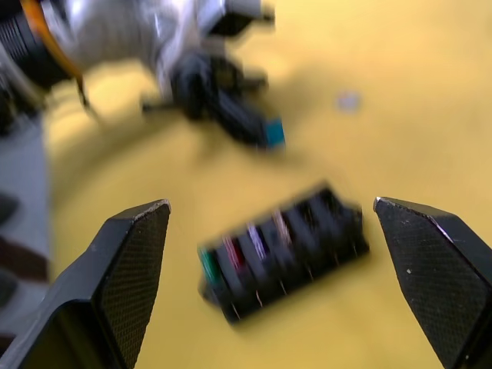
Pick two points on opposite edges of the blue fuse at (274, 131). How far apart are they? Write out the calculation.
True size ≈ 1.9 cm
Edge pixels: (272, 120), (277, 145)
Size in pixels = √((277 − 272)² + (145 − 120)²) = 25 px
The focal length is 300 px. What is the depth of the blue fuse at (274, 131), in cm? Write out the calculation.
Distance from the camera = focal length × true size / size in pixels = 300 × 1.9 / 25 = 22.8 cm
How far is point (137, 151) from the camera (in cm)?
28.8
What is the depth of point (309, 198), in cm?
18.2
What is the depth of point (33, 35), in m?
0.237
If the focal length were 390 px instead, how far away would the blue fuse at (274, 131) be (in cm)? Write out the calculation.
Distance from the camera = focal length × true size / size in pixels = 390 × 1.9 / 25 = 29.6 cm
